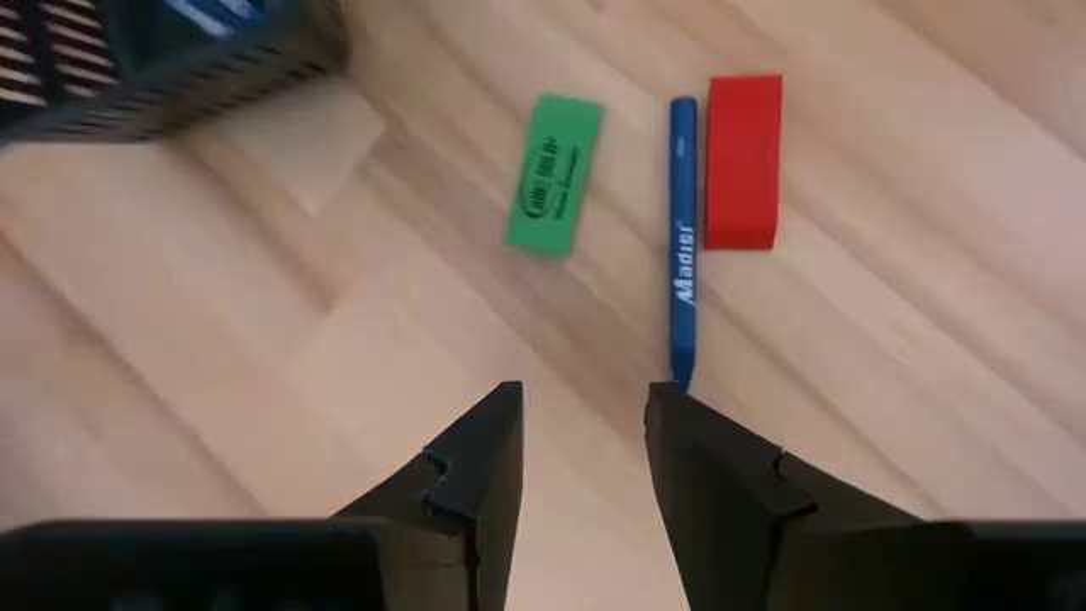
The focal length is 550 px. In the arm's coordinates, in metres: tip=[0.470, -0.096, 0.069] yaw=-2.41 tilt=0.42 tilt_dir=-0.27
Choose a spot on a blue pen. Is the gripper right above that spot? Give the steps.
Blue pen: at (681, 238)
Spot straight below the gripper: (620, 366)
Gap right in the picture ≈ 0.019 m
Gap up in the picture ≈ 0.039 m
Picture right, in the arm's axes = (cos(yaw), sin(yaw)) = (cos(-2.41), sin(-2.41)) = (-0.744, -0.668)
Picture up, in the arm's axes = (-sin(yaw), cos(yaw)) = (0.668, -0.744)
Move = gap right × picture right + gap up × picture up = 0.019 × (-0.744, -0.668) + 0.039 × (0.668, -0.744) = (0.012, -0.042) m
New position = tip + move = (0.470, -0.096) + (0.012, -0.042) = (0.482, -0.138) m
Length of the move = √(0.012² + (-0.042)²) = 0.044 m
Lined up (within 0.02 m)? 0.044 ≥ 0.02, so no
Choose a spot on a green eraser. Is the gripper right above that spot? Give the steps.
Green eraser: at (555, 179)
Spot straight below the gripper: (620, 366)
Gap right in the picture ≈ -0.019 m
Gap up in the picture ≈ 0.058 m
Picture right, in the arm's axes = (cos(yaw), sin(yaw)) = (cos(-2.41), sin(-2.41)) = (-0.744, -0.668)
Picture up, in the arm's axes = (-sin(yaw), cos(yaw)) = (0.668, -0.744)
Move = gap right × picture right + gap up × picture up = -0.019 × (-0.744, -0.668) + 0.058 × (0.668, -0.744) = (0.053, -0.030) m
New position = tip + move = (0.470, -0.096) + (0.053, -0.030) = (0.523, -0.126) m
Length of the move = √(0.053² + (-0.030)²) = 0.061 m
Lined up (within 0.02 m)? 0.061 ≥ 0.02, so no
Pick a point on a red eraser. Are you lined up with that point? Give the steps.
Red eraser: at (744, 138)
Spot straight below the gripper: (620, 366)
Gap right in the picture ≈ 0.036 m
Gap up in the picture ≈ 0.069 m
Picture right, in the arm's axes = (cos(yaw), sin(yaw)) = (cos(-2.41), sin(-2.41)) = (-0.744, -0.668)
Picture up, in the arm's axes = (-sin(yaw), cos(yaw)) = (0.668, -0.744)
Move = gap right × picture right + gap up × picture up = 0.036 × (-0.744, -0.668) + 0.069 × (0.668, -0.744) = (0.019, -0.075) m
New position = tip + move = (0.470, -0.096) + (0.019, -0.075) = (0.489, -0.171) m
Length of the move = √(0.019² + (-0.075)²) = 0.077 m
Lined up (within 0.02 m)? 0.077 ≥ 0.02, so no
